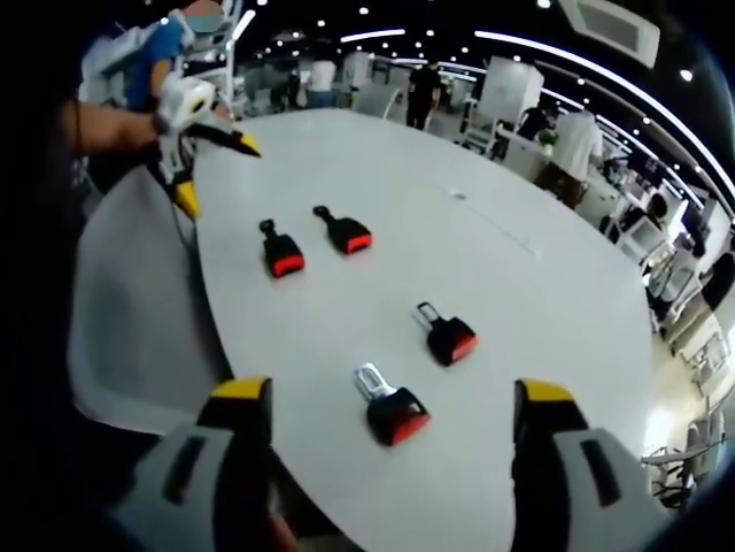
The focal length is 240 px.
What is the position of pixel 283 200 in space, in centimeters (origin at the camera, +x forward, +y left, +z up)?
(47.9, 20.5, 16.9)

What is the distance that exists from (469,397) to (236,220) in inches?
19.50

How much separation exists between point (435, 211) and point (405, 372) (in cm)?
38.8

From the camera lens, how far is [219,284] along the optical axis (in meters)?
0.304

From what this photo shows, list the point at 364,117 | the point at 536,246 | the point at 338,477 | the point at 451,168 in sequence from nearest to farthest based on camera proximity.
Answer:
the point at 338,477
the point at 536,246
the point at 451,168
the point at 364,117

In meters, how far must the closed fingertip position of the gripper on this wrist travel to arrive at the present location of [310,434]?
0.136

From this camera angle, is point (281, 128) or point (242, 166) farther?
point (281, 128)

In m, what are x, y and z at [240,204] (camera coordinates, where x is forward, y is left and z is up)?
(0.457, 0.302, 0.165)

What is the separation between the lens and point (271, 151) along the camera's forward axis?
2.384ft

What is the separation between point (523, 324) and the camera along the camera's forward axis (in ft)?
1.094

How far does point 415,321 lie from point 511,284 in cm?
21.5

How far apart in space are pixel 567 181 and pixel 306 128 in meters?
2.499

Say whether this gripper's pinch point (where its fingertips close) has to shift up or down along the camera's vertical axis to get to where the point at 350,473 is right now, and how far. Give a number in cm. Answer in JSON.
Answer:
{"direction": "down", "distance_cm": 12.3}

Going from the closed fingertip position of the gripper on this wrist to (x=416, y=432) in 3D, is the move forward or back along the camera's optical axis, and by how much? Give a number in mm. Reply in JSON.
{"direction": "forward", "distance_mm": 88}

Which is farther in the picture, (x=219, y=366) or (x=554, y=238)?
(x=554, y=238)

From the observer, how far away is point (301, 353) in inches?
10.18

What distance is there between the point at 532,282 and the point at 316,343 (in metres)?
0.408

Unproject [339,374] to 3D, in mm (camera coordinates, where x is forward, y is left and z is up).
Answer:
(249, 42, -104)

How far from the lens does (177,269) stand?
0.973ft

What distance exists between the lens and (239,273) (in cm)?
32.5

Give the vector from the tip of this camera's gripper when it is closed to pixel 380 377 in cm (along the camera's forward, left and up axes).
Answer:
(12.8, 0.1, -4.7)

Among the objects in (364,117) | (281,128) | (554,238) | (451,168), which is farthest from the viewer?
(364,117)

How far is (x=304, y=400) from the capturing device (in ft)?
0.728

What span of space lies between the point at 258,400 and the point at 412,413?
157 millimetres

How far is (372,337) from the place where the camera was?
0.288 meters

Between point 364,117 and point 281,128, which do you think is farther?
point 364,117

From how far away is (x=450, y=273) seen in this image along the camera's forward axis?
389mm
